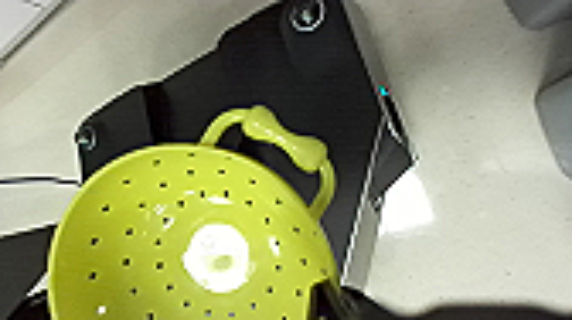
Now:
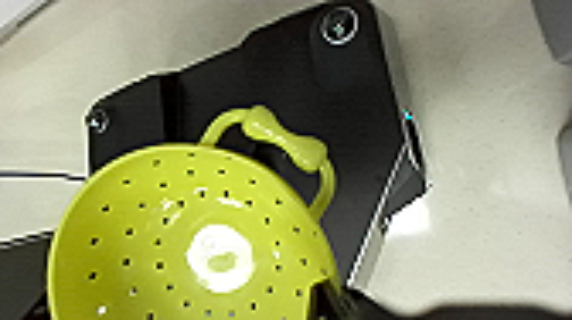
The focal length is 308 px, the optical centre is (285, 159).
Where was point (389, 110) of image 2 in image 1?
[364, 86]
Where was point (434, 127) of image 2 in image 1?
[415, 106]
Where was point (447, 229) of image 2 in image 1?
[442, 204]
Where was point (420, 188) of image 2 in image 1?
[406, 161]
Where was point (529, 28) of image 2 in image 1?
[493, 0]
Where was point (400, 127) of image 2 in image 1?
[376, 102]
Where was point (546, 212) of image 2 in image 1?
[535, 174]
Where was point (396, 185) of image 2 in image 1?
[380, 160]
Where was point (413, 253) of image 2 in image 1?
[412, 232]
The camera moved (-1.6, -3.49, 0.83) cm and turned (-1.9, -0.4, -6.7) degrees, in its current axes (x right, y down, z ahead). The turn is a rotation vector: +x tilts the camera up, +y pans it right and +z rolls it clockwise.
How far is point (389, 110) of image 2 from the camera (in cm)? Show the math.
In image 1: (364, 86)
Lens distortion: small
Corrected for the turn = (364, 86) rotated by (1.9, 0.4, 6.7) degrees = (376, 85)
Disparity in y = 85 - 110 = -25 px
Pixels from centre = 85 - 159 = -74 px
Depth = (focal length · move down - pixels from centre · move ahead) / disparity = (308 · (-3.49) - (-74) · 0.83) / (-25) = (-1074.92 - (-61.42)) / (-25) = -1013.5 / (-25) = 40.5 cm
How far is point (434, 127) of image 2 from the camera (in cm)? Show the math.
In image 1: (415, 106)
Lens distortion: small
Corrected for the turn = (415, 106) rotated by (1.9, 0.4, 6.7) degrees = (424, 111)
Disparity in y = 111 - 127 = -16 px
Pixels from centre = 111 - 159 = -48 px
Depth = (focal length · move down - pixels from centre · move ahead) / disparity = (308 · (-3.49) - (-48) · 0.83) / (-16) = (-1074.92 - (-39.84)) / (-16) = -1035.08 / (-16) = 64.7 cm
